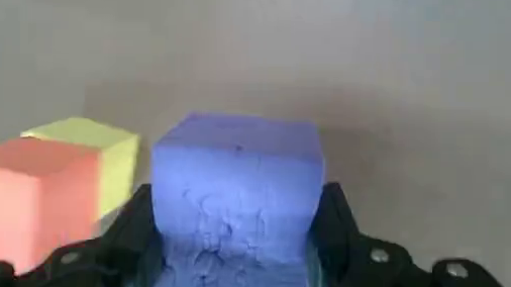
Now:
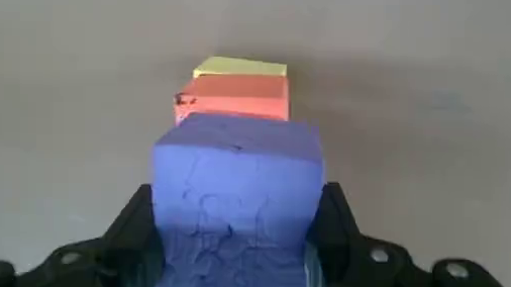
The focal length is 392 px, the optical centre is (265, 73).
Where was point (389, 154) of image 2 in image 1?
hidden
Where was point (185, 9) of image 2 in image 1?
[56, 68]
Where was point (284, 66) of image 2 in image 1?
[133, 135]
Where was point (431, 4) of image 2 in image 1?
[273, 97]
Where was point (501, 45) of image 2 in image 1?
[338, 147]
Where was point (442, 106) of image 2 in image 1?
hidden
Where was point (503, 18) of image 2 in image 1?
[341, 120]
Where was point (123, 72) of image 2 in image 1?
out of view
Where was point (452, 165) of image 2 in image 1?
hidden
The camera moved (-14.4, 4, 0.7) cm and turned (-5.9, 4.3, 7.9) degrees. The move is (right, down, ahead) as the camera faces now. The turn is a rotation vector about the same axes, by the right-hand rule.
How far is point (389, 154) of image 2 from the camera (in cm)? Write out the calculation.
In image 1: hidden, so can't triangulate
Depth ≈ 32.6 cm
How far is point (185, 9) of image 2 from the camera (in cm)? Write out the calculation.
In image 1: (56, 68)
Lens distortion: small
Without the rotation = (56, 68) rotated by (5.9, -4.3, -7.9) degrees = (14, 59)
Disparity in x = 14 − 185 = -171 px
Pixels from centre = 14 − 265 = -251 px
Depth = (focal length × move right − pixels from centre × move ahead) / disparity = (392 × (-14.4) − (-251) × 0.7) / (-171) = (-5644.8 − (-175.7)) / (-171) = -5469.1 / (-171) = 32.0 cm
